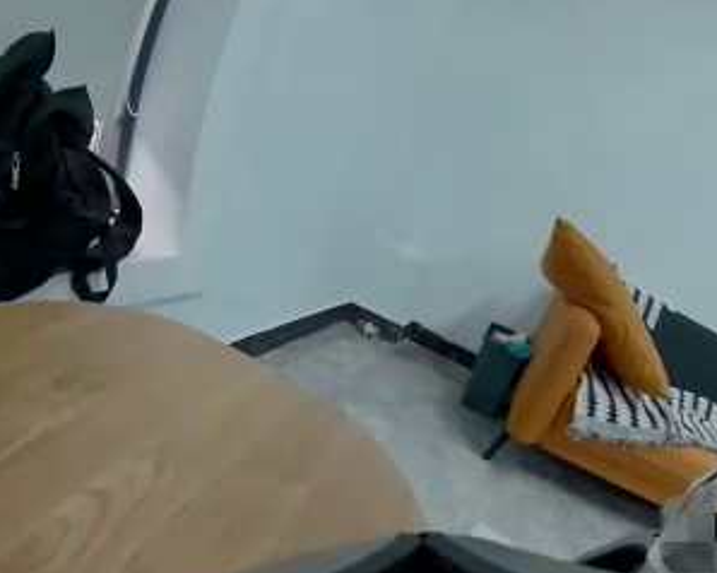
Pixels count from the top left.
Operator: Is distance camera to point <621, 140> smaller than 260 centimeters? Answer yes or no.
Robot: Yes
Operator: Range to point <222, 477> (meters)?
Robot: 0.212
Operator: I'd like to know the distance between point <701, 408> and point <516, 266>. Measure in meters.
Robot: 0.895
